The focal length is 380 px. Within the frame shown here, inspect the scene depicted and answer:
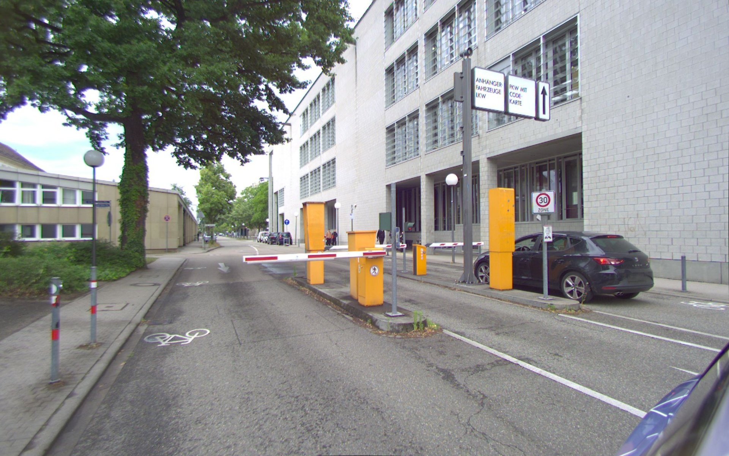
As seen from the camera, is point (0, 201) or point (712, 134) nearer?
point (712, 134)

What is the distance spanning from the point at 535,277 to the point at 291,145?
174 feet

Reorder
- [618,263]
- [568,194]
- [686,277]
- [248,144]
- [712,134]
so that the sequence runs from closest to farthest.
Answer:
[618,263] → [686,277] → [712,134] → [568,194] → [248,144]

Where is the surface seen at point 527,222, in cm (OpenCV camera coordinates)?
(843, -3, 1892)

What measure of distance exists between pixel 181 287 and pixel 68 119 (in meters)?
12.0

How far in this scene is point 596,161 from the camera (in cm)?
1289

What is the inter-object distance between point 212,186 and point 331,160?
16.9 meters

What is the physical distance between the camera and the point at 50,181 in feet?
93.7

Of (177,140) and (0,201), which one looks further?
(0,201)

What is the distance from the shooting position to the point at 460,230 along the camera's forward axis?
23.9 meters

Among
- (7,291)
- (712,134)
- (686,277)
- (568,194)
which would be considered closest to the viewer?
(7,291)

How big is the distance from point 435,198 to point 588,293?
20932 millimetres

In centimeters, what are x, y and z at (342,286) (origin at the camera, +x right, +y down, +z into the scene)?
(-42, 146, 915)

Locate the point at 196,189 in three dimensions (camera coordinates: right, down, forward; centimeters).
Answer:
(-2044, -412, 4710)

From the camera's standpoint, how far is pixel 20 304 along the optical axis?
7.39m

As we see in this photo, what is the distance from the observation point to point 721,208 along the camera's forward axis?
9783mm

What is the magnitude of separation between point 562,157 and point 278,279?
14.1 meters

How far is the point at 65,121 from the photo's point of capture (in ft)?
55.6

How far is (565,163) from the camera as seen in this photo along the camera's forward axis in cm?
1742

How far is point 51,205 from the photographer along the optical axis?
28605mm

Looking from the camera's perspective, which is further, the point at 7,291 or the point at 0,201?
the point at 0,201

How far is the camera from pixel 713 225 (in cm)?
995

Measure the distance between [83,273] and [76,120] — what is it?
9644 millimetres
